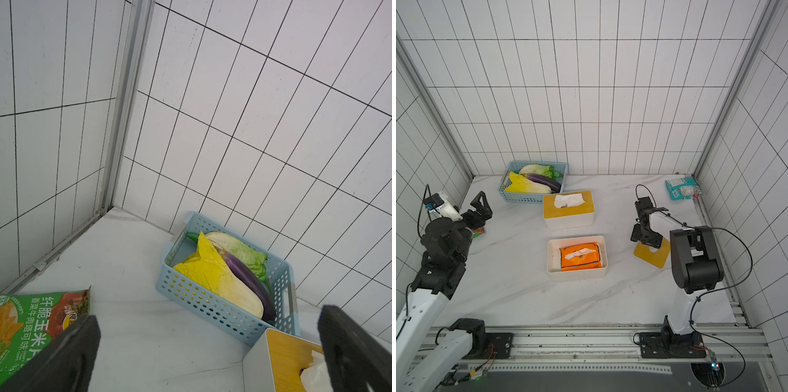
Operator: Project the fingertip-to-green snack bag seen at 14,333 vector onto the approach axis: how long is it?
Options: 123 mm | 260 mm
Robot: 123 mm
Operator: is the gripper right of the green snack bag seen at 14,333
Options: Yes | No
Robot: Yes
